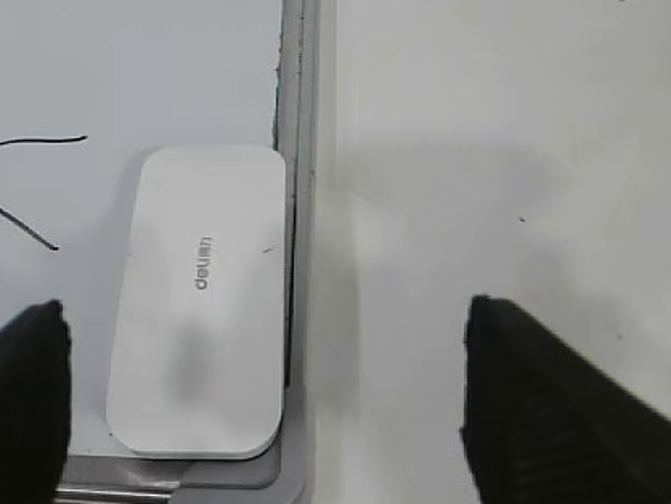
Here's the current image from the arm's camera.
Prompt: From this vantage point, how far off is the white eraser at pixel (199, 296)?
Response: I'd say 0.276 metres.

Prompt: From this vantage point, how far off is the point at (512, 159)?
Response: I'd say 0.358 metres.

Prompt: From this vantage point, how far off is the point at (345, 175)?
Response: I'd say 0.347 metres.

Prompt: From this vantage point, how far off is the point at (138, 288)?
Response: I'd say 0.277 metres.

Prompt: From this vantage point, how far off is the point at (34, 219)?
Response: I'd say 0.323 metres.

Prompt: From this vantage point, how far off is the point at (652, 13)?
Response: I'd say 0.413 metres.

